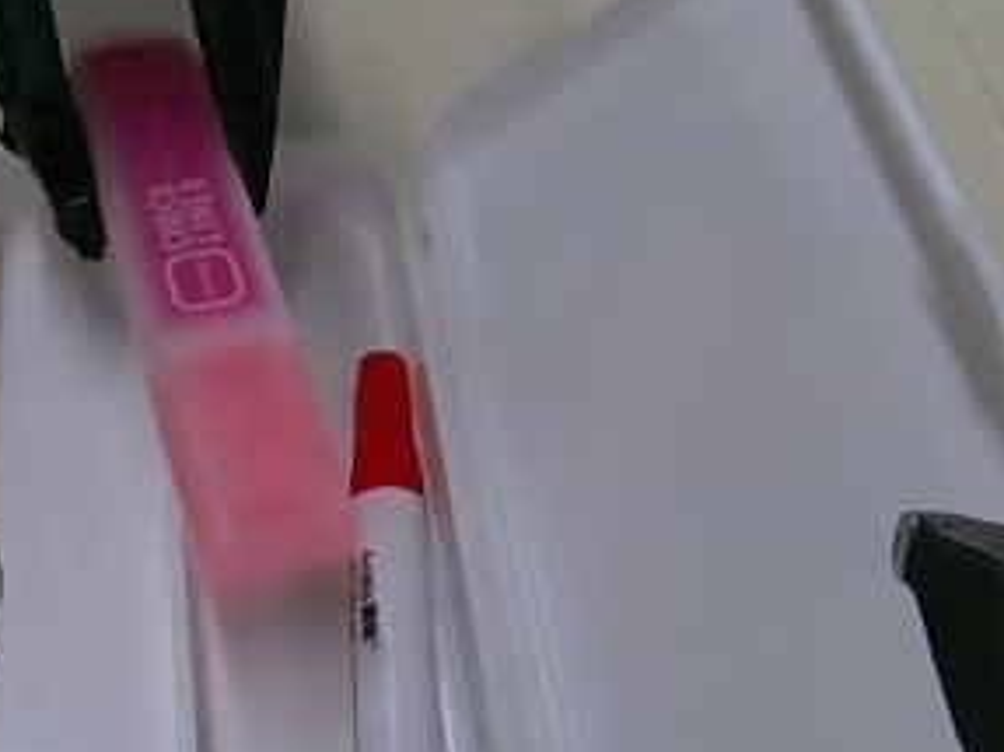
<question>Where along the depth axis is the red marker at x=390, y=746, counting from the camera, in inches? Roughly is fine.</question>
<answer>9</answer>
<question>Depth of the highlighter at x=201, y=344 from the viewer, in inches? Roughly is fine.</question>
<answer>9</answer>
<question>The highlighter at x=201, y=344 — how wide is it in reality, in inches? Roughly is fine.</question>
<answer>1</answer>
